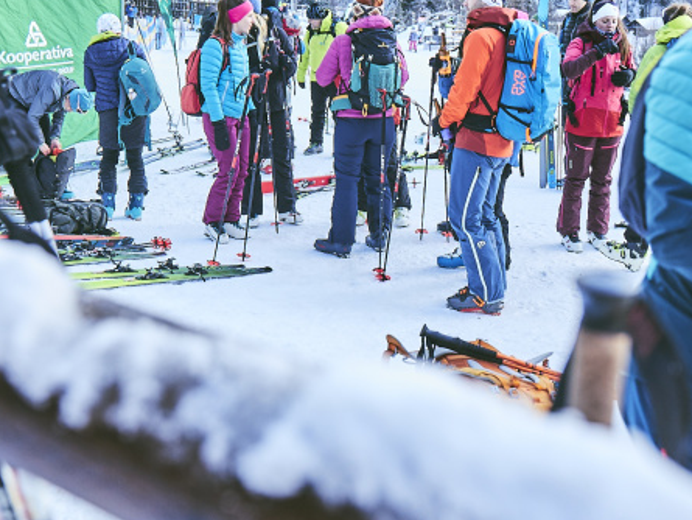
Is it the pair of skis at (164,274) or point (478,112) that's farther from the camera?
The pair of skis at (164,274), it's more distant.

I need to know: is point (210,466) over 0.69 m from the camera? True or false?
false

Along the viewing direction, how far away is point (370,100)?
The depth is 4.4 m.

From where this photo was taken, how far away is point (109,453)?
Close to 0.5 m.

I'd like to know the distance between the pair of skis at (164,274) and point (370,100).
It comes to 1.4 m.

